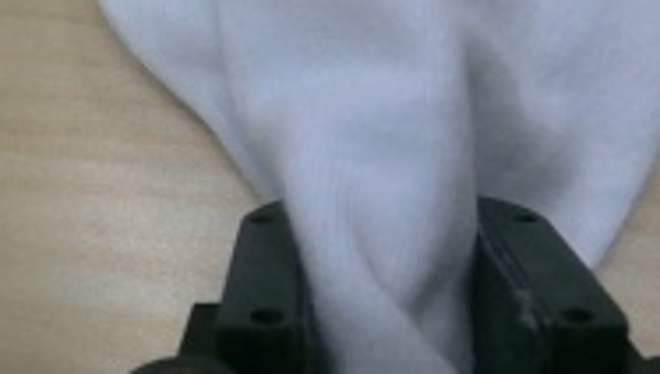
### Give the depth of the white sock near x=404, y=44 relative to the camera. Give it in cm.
8.9 centimeters.

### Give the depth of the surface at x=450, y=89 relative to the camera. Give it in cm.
8.8 centimeters.

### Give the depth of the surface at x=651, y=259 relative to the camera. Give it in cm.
11.4 centimeters.

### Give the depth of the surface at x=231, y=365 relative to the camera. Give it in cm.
7.1 centimeters.

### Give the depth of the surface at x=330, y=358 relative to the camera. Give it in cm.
8.0 centimeters.

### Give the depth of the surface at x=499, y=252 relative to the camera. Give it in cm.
8.4 centimeters.

